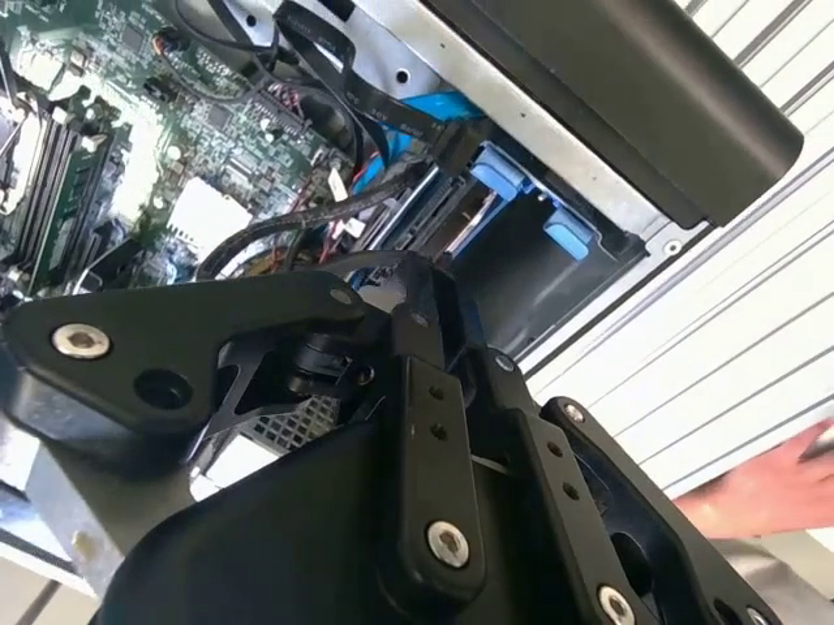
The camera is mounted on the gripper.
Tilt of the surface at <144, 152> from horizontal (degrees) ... 2
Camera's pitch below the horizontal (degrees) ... 57
